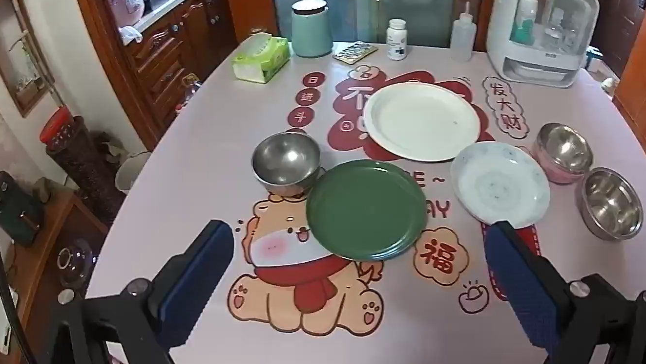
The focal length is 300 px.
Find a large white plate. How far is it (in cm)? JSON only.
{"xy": [422, 121], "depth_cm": 58.3}
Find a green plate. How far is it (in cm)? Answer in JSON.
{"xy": [366, 209], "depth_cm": 43.6}
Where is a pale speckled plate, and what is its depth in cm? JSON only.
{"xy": [501, 184], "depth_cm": 45.7}
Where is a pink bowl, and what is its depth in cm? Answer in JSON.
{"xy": [561, 174], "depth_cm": 41.4}
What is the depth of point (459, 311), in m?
0.32
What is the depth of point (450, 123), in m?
0.58
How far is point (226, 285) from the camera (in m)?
0.35
